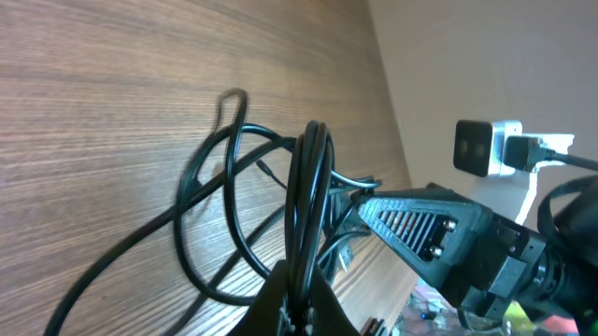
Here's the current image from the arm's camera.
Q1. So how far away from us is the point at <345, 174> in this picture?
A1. 21.2 in, roughly.

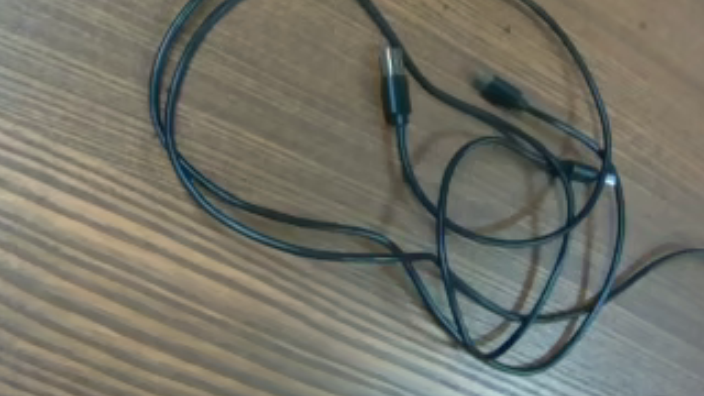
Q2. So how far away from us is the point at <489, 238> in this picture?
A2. 12.7 in, roughly.

